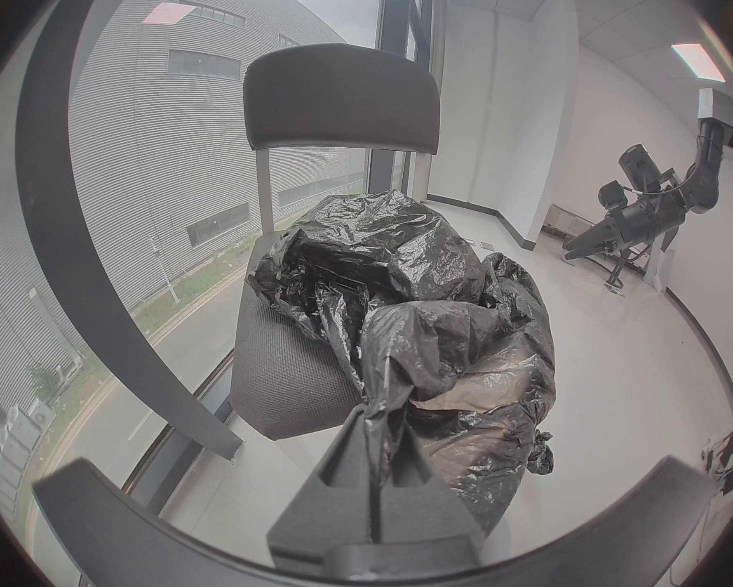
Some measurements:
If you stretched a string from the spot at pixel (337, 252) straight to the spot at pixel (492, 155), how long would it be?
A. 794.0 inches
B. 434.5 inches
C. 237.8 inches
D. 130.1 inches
D. 130.1 inches
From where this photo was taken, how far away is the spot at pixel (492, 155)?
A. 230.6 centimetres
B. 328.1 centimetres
A. 230.6 centimetres
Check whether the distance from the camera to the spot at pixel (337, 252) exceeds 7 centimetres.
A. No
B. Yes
B. Yes
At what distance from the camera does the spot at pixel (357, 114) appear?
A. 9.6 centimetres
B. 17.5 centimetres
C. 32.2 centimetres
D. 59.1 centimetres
C. 32.2 centimetres
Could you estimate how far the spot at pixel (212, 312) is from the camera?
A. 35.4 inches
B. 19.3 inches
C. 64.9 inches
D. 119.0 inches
B. 19.3 inches
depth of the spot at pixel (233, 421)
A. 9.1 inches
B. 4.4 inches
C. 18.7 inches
C. 18.7 inches
